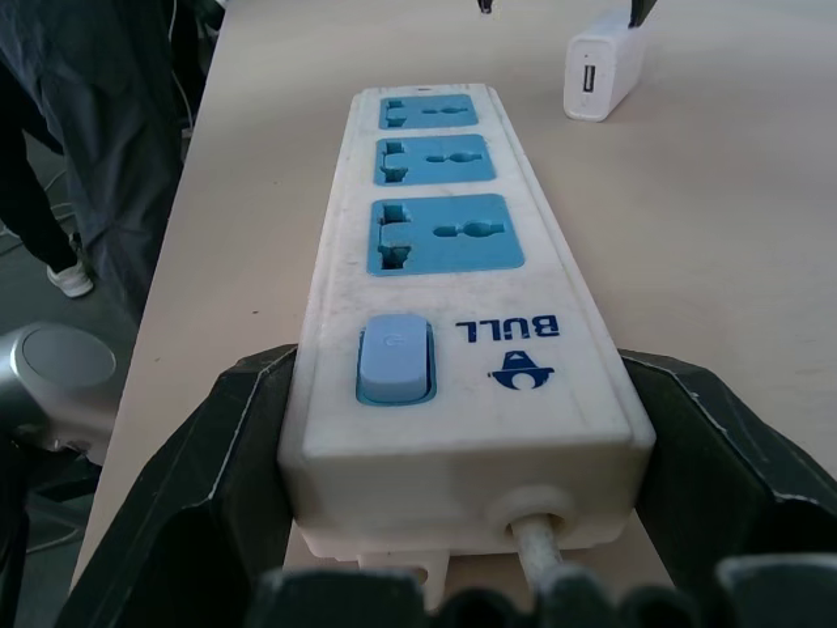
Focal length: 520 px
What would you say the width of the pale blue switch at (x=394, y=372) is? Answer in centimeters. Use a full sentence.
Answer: The pale blue switch at (x=394, y=372) is roughly 1.1cm across.
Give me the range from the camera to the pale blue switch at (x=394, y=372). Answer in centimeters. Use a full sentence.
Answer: The distance between the lens and the pale blue switch at (x=394, y=372) is 7.8cm.
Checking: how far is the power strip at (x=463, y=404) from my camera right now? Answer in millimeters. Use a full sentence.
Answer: In camera coordinates, the power strip at (x=463, y=404) has a depth of 76mm.
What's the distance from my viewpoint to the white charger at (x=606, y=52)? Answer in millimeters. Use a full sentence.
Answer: The white charger at (x=606, y=52) has a depth from the camera of 202mm.
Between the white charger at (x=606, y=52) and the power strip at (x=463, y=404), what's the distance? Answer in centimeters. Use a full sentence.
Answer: distance from the white charger at (x=606, y=52) to the power strip at (x=463, y=404) is roughly 18.5cm
